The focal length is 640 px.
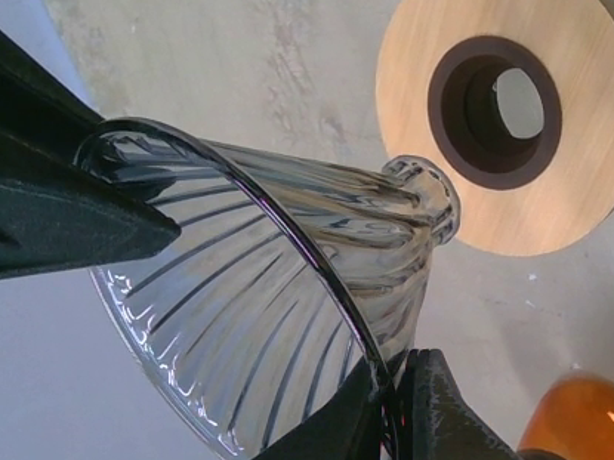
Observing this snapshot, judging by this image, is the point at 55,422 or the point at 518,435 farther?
the point at 55,422

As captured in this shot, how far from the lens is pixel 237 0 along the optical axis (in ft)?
1.802

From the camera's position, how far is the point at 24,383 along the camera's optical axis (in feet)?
2.351

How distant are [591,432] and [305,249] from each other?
1.083 feet

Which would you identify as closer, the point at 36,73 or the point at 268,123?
the point at 36,73

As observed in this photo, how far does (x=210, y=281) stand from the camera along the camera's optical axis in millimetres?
195

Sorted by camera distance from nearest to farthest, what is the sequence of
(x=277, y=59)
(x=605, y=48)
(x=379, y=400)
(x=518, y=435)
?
1. (x=379, y=400)
2. (x=605, y=48)
3. (x=518, y=435)
4. (x=277, y=59)

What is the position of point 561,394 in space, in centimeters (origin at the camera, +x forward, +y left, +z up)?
(41.7, -17.7, -11.5)

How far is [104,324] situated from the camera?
77.4cm

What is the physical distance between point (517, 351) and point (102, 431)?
49.1cm

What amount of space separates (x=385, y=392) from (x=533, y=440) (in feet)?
1.028

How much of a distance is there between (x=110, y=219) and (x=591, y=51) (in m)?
0.159

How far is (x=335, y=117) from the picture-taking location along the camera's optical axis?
0.512 m

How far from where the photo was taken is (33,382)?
72.1cm

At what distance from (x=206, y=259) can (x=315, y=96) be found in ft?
1.144

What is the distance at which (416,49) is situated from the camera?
26.0 cm

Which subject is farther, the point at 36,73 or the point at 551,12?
the point at 551,12

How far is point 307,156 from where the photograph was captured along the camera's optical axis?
1.806 feet

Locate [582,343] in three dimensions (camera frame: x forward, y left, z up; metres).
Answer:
(0.408, -0.188, -0.078)

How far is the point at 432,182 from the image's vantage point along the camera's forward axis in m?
0.196

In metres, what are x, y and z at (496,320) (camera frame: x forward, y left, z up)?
(0.458, -0.141, -0.067)

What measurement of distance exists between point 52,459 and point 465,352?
1.517 feet

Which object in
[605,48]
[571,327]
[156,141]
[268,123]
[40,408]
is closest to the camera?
[156,141]
